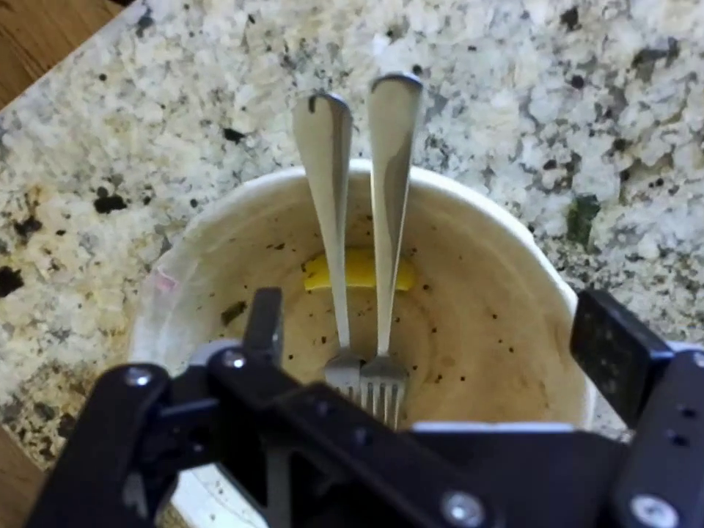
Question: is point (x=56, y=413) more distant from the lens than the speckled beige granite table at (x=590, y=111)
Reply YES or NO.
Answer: YES.

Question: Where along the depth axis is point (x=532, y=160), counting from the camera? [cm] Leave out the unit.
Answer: 27.0

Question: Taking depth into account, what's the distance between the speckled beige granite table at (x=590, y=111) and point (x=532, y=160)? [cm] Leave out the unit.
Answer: 3.4

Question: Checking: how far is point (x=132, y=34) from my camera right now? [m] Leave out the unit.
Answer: 0.261

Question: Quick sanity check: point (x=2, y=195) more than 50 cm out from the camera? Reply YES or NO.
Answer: NO.

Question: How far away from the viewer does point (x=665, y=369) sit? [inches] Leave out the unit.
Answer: 4.6

